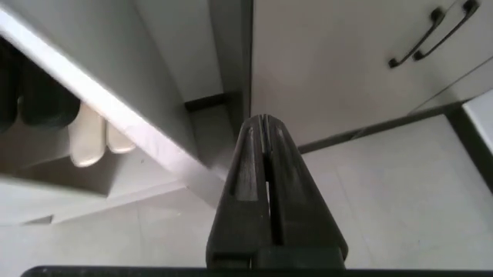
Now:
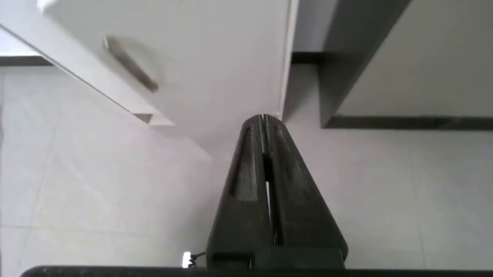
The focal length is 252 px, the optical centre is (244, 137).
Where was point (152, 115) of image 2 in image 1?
[53, 216]
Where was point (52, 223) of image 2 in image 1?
out of view
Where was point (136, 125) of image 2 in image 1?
[33, 232]
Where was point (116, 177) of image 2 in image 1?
out of view
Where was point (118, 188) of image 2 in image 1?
out of view
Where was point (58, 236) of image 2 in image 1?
out of view
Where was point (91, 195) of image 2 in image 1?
out of view
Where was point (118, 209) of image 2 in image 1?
out of view
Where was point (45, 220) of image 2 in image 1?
out of view
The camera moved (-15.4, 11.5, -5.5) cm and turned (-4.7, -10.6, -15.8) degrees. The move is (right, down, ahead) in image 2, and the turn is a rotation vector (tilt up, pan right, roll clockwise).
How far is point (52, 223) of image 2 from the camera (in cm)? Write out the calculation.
In image 1: out of view, so can't triangulate
Estimated depth ≈ 101.4 cm
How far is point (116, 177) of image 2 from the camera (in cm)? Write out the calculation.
In image 1: out of view, so can't triangulate
Estimated depth ≈ 100.8 cm
